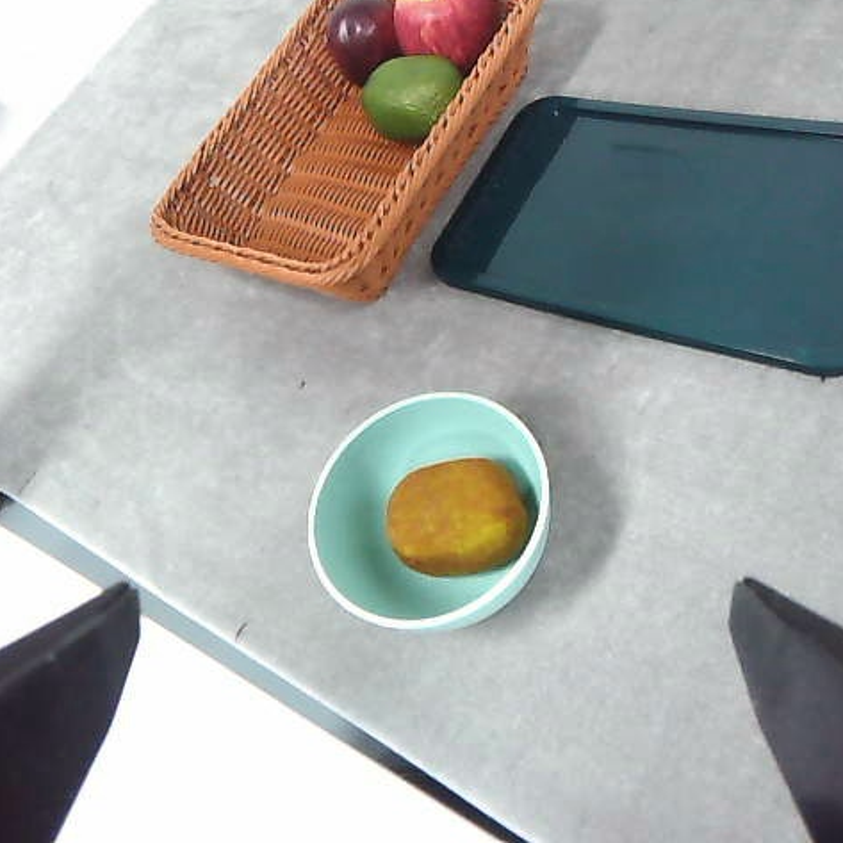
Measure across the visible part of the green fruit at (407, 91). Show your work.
Physical size ≈ 6.1 cm
Edges: (379, 133), (433, 55)
Apparent size = √((433 − 379)² + (133 − 55)²) = 95 px
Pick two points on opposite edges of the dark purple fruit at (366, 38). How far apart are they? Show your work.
Physical size ≈ 5.1 cm
Edges: (329, 42), (395, 35)
Apparent size = √((395 − 329)² + (42 − 35)²) = 66 px
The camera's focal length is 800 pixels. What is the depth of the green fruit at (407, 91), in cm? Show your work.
Depth = focal length × physical size ÷ apparent size = 800 × 6.1 ÷ 95 = 51.4 cm
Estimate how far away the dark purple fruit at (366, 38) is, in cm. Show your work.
Depth = focal length × physical size ÷ apparent size = 800 × 5.1 ÷ 66 = 61.8 cm
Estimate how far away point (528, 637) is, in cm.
38.5
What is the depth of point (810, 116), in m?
0.48
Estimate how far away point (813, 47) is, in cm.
50.6
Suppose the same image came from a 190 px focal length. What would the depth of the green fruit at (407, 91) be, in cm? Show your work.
Depth = focal length × physical size ÷ apparent size = 190 × 6.1 ÷ 95 = 12.2 cm
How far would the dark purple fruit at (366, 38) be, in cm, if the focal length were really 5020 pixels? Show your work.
Depth = focal length × physical size ÷ apparent size = 5020 × 5.1 ÷ 66 = 387.9 cm
